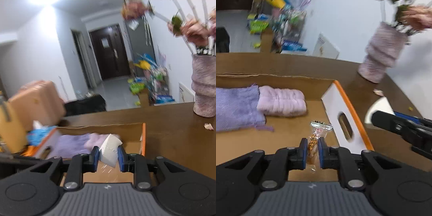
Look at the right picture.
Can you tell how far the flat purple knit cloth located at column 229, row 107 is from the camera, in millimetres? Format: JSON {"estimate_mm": 231}
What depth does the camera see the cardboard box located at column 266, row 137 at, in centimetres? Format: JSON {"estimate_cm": 25.7}
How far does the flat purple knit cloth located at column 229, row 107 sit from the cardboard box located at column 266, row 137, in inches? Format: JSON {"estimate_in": 3.6}
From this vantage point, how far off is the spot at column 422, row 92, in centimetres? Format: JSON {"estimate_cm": 56.1}
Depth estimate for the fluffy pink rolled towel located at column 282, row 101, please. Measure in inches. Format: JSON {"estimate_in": 11.1}
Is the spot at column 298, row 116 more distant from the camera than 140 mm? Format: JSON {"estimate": true}
